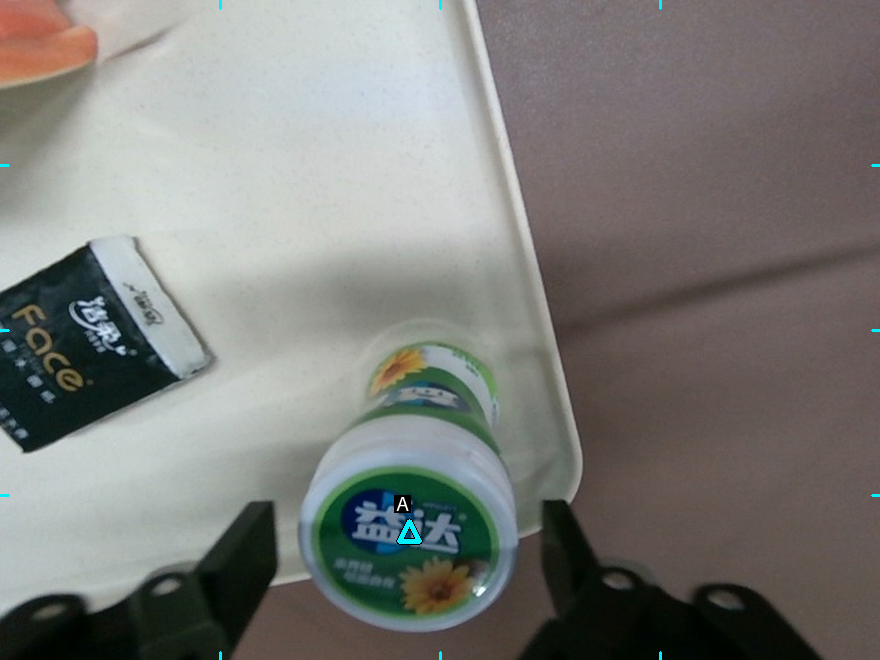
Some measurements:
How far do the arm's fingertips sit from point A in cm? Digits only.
2.9
